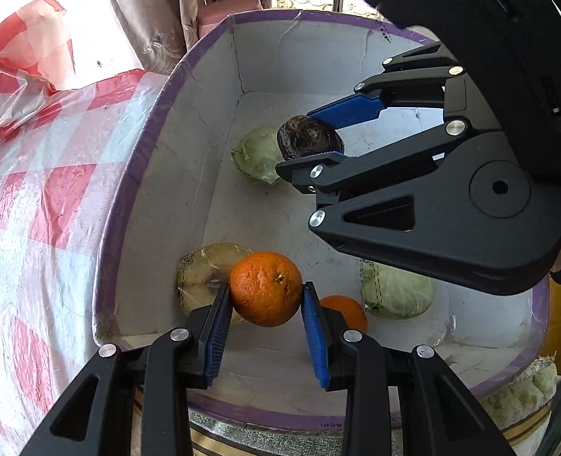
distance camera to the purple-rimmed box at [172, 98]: 13.7 centimetres.
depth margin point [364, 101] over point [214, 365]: 4.5 centimetres.
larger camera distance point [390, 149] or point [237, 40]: Point [237, 40].
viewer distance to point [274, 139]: 20.9 centimetres.
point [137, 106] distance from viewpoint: 13.0 centimetres.
